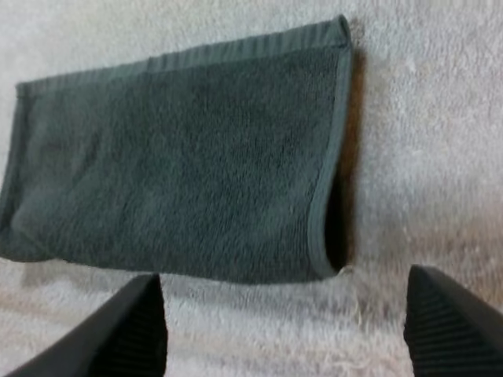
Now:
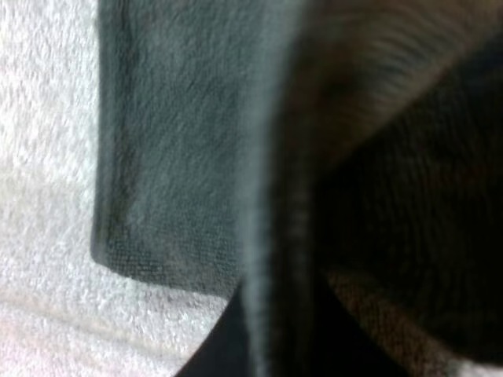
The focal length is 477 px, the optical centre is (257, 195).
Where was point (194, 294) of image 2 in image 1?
[196, 282]
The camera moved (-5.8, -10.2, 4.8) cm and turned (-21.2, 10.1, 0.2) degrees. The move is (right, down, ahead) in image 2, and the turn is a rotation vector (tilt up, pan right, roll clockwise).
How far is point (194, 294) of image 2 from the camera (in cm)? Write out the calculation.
In image 1: (196, 282)
Lens distortion: small
Without the rotation = (196, 282) rotated by (21.2, -10.1, -0.2) degrees = (107, 103)
Disparity in y = 103 − 294 = -191 px
Pixels from centre = 103 − 195 = -92 px
Depth = (focal length × move down − pixels from centre × move ahead) / disparity = (477 × (-10.2) − (-92) × 4.8) / (-191) = (-4865.4 − (-441.6)) / (-191) = -4423.8 / (-191) = 23.2 cm
